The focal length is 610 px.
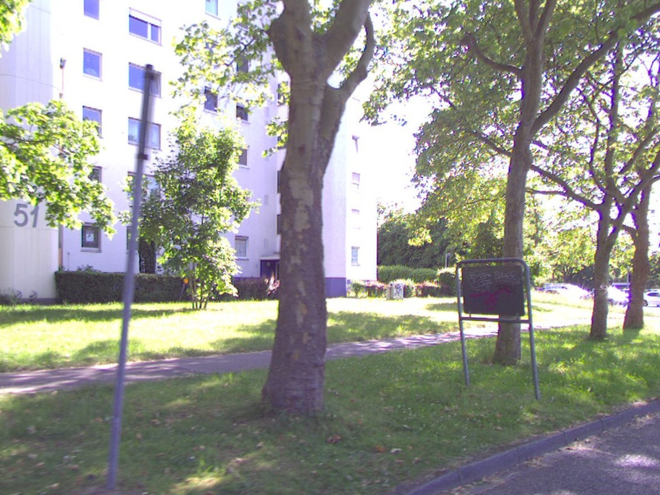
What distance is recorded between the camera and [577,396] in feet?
25.7

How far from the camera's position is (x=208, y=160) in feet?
71.5

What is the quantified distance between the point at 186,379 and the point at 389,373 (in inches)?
127

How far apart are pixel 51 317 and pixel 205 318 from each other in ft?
14.6

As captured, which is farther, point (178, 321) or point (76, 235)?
point (76, 235)

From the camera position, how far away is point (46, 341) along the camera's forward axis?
10.9 meters

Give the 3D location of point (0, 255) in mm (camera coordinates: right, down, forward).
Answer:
(-12160, 237, 21012)

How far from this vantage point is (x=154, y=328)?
46.1 feet

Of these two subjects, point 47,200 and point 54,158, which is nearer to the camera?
point 47,200

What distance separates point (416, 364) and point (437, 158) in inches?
406

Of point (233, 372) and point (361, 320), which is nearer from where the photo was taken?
point (233, 372)

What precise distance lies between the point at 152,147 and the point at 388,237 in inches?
2693

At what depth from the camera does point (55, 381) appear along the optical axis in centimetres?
727

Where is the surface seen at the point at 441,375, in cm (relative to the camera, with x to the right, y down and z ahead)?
(163, 183, 923)

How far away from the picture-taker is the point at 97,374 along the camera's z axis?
829cm

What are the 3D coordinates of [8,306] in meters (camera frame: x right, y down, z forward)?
(-9.30, 1.63, 16.45)

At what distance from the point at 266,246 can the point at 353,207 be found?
34.8 feet

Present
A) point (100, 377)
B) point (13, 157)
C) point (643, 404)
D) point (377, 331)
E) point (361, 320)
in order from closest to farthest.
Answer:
point (100, 377) → point (643, 404) → point (13, 157) → point (377, 331) → point (361, 320)

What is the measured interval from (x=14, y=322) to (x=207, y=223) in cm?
785

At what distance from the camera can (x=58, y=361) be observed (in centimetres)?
913

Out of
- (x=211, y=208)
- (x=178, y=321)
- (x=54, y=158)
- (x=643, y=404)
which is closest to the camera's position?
(x=643, y=404)

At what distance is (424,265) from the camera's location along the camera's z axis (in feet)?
210

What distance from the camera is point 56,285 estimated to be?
74.8 ft
